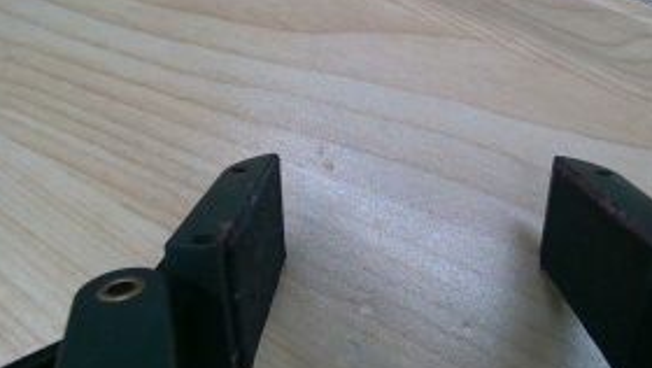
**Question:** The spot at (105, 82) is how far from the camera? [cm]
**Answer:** about 14.3 cm

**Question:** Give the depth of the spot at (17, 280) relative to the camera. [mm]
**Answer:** about 119 mm

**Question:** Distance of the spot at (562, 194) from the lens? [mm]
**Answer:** about 88 mm

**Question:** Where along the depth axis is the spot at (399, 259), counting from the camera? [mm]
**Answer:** about 115 mm

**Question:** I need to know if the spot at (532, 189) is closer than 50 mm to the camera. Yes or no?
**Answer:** no

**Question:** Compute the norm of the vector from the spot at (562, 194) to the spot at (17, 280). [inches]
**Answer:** about 4.6 in

